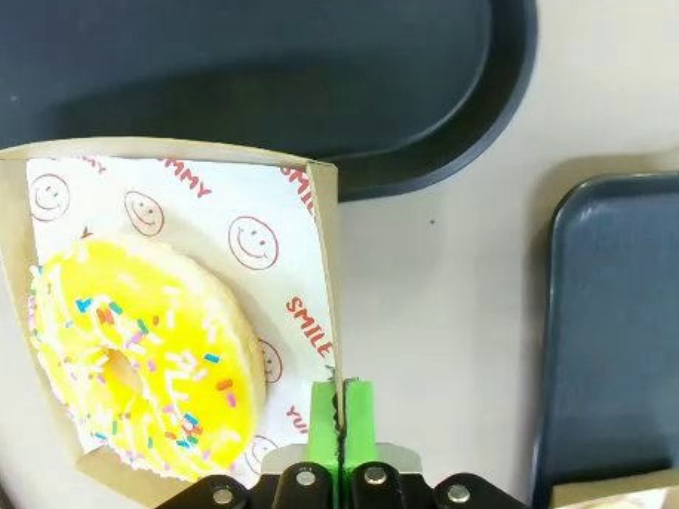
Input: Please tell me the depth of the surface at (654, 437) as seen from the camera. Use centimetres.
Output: 34.8
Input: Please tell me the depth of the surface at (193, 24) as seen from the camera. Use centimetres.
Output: 27.0
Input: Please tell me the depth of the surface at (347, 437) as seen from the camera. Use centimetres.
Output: 12.1
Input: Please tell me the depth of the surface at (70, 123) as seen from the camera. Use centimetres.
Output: 29.3
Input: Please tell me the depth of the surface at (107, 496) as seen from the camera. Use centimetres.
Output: 42.2
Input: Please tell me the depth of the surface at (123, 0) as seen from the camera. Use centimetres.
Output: 26.7
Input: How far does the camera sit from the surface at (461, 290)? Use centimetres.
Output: 32.3
